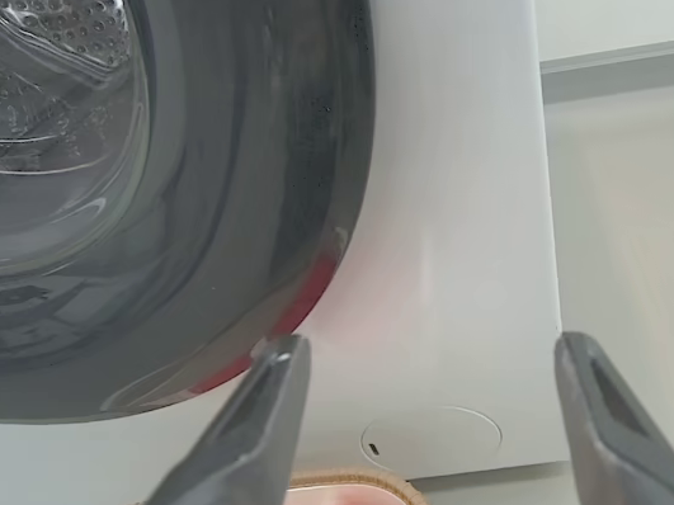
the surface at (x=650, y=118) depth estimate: 36.3in
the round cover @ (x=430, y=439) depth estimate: 19.6in
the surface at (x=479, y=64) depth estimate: 11.9in
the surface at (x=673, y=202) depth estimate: 29.9in
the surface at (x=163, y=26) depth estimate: 11.8in
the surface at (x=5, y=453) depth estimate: 21.9in
